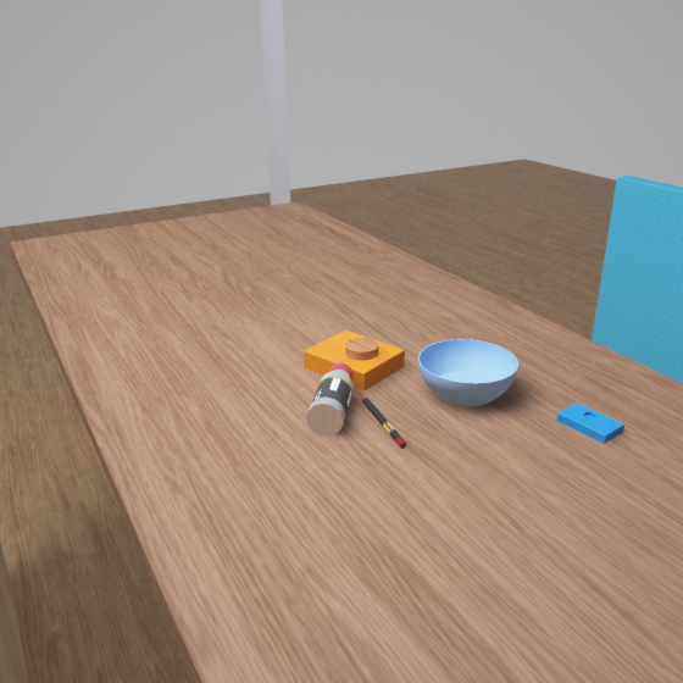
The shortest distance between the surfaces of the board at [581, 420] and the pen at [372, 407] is 7 inches.
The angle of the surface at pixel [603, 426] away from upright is 89 degrees.
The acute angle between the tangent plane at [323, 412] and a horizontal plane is 90 degrees.
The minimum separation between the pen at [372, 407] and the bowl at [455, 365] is 3 inches.
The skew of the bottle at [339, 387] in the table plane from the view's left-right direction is 81 degrees.
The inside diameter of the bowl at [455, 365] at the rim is 5 inches.
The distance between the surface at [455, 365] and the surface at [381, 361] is 4 inches.
